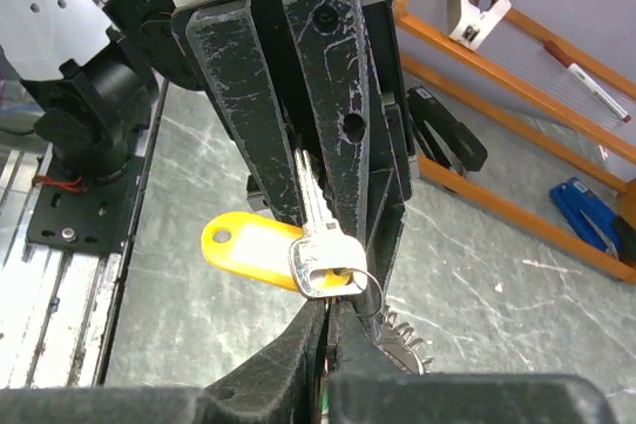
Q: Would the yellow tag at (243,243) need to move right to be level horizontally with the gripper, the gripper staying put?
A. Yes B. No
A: A.
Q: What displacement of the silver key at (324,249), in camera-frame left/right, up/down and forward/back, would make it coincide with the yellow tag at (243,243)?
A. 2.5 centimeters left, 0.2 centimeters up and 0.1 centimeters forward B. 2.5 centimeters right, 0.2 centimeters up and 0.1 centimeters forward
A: A.
